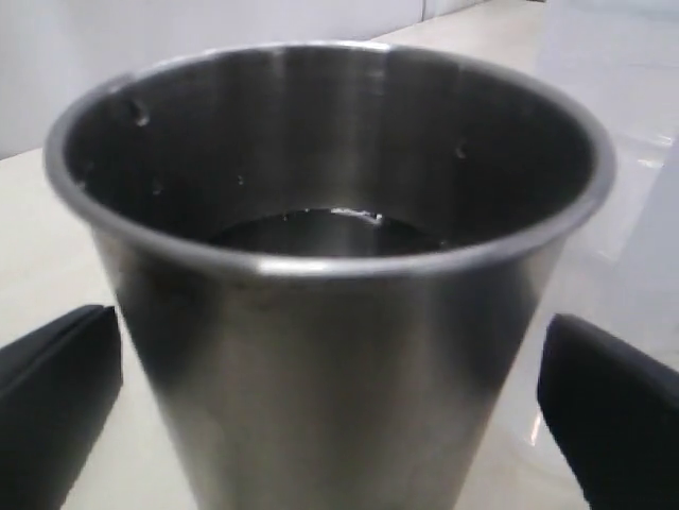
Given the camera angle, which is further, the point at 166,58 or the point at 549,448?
the point at 166,58

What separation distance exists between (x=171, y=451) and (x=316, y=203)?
11.6 centimetres

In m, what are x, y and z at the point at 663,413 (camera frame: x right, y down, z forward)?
(0.045, 0.025, 0.073)

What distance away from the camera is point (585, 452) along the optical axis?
0.294ft

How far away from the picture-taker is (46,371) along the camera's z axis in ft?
0.252

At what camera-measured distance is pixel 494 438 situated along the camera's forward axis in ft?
0.642

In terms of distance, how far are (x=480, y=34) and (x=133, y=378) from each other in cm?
64.0

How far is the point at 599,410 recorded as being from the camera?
0.283 feet

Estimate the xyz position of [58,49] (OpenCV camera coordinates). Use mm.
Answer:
(-209, -136, 396)

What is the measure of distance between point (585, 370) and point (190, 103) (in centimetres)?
9.1

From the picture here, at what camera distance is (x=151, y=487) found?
0.589ft

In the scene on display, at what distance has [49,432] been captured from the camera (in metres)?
0.078

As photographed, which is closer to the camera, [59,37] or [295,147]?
[295,147]

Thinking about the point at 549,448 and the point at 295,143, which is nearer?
the point at 295,143

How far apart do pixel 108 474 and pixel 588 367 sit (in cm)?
16.6

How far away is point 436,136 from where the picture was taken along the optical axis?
12.2 cm

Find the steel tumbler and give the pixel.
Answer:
[329, 298]

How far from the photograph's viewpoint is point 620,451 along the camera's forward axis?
0.266 feet
